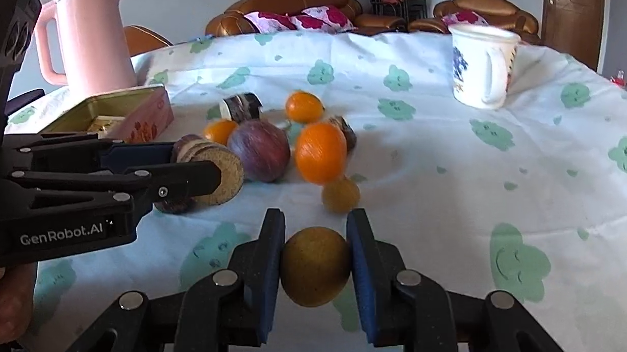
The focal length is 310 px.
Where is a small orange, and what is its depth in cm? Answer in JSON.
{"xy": [322, 143], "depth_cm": 22.9}
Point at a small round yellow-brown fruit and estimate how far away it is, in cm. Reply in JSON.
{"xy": [316, 259], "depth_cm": 9.6}
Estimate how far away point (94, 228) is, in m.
0.09
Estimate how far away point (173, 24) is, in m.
2.50
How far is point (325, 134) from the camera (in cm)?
23.3
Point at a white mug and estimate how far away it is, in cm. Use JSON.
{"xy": [483, 49], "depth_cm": 32.3}
